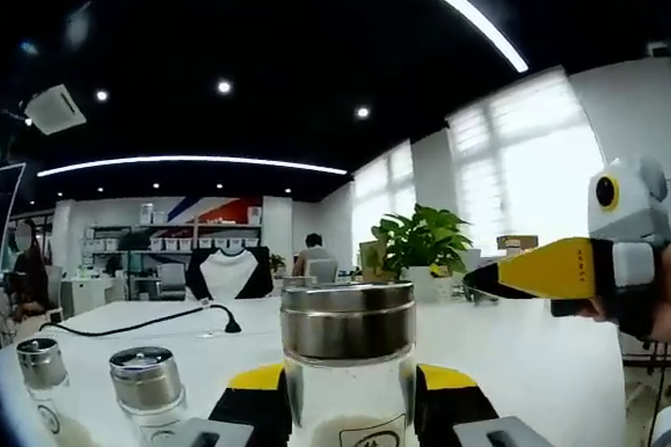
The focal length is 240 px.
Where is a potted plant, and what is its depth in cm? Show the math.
Position in the image: (424, 241)
Edges: (394, 273), (453, 214)
Apparent span = sqrt((453 - 394)^2 + (273 - 214)^2) = 83 px
Actual span ≈ 30.9 cm
Depth = focal length * actual span / apparent span = 240 * 30.9 / 83 = 89.3 cm
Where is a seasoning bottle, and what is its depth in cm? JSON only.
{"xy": [350, 331], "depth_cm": 7.6}
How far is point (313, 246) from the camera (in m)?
2.990
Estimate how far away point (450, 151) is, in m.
2.523
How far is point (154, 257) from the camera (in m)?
3.798
